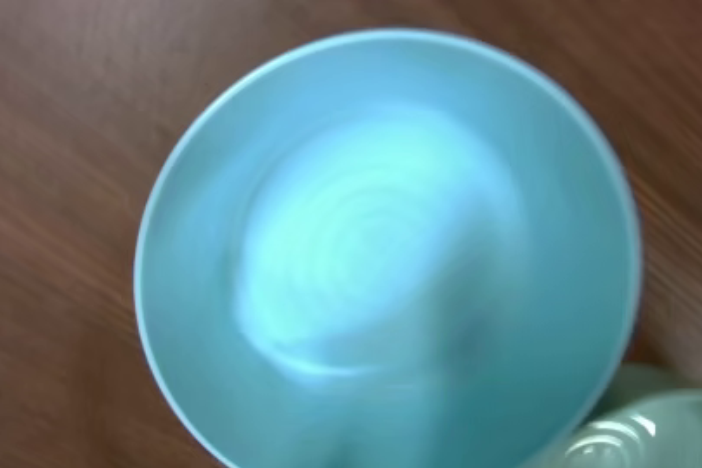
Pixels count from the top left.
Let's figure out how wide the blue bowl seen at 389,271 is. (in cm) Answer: 11.9
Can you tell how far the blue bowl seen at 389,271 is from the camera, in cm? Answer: 17.8
